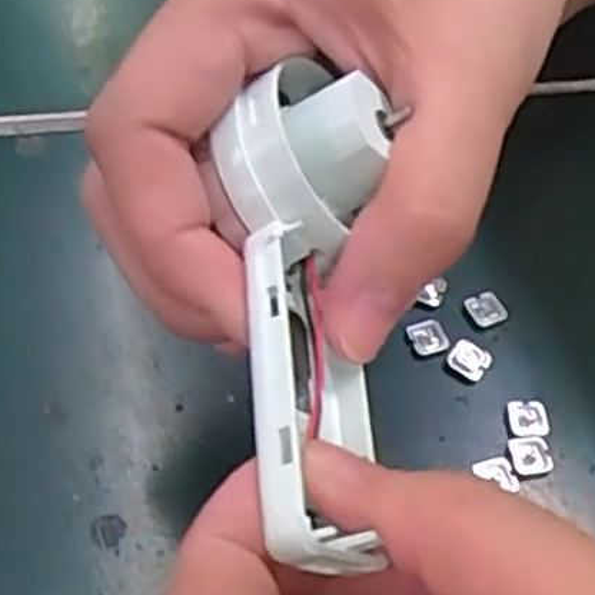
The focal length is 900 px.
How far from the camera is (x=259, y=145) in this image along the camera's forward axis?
0.16 m

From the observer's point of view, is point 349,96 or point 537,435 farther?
point 537,435

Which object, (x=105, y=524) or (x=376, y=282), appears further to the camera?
(x=105, y=524)

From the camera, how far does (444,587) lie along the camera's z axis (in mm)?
128

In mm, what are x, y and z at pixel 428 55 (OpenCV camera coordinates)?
(23, -43, 161)

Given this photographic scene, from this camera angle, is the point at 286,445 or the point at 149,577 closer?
the point at 286,445

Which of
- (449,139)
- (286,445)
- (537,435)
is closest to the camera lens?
(286,445)

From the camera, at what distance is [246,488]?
14.0 cm

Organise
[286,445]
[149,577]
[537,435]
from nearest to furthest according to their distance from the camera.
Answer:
[286,445] < [149,577] < [537,435]

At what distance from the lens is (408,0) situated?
164mm

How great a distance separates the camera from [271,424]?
0.465 ft

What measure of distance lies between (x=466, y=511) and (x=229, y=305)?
53 mm

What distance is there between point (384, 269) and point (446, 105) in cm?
3.2

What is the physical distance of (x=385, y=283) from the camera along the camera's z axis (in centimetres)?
15.8

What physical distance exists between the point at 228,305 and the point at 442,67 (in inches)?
2.26

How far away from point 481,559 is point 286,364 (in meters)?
0.04

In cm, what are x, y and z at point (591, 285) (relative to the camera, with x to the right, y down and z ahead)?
(9.1, -0.4, 27.7)

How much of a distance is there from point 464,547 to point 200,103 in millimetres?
84

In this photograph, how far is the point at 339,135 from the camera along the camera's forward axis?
0.16 metres

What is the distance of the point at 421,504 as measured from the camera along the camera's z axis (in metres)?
0.13

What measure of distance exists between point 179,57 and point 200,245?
32 millimetres

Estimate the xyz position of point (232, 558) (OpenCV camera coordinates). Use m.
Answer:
(-0.009, 0.037, 0.128)

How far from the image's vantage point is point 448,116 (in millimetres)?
160
